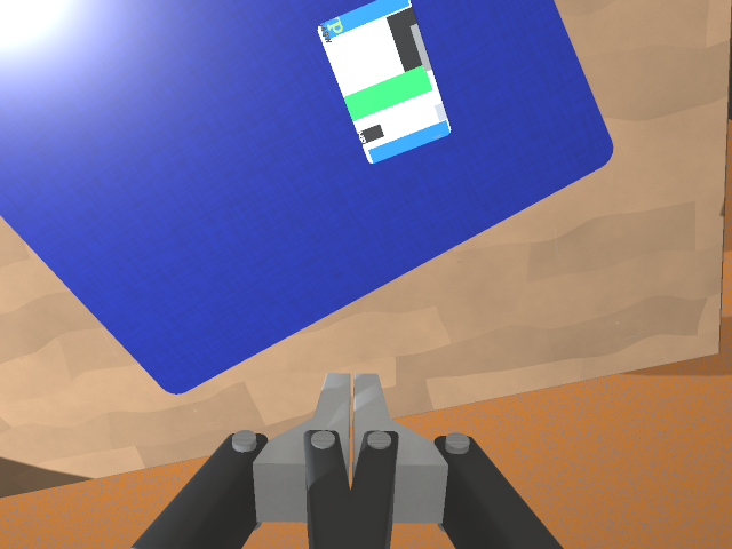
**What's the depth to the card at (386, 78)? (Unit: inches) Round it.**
14

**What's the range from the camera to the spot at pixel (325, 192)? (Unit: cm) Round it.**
38

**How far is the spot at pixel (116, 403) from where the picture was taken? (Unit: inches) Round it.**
18

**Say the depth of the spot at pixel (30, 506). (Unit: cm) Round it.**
174

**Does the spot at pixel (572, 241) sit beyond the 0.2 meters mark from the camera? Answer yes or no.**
yes

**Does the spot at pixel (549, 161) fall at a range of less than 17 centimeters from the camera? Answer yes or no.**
no

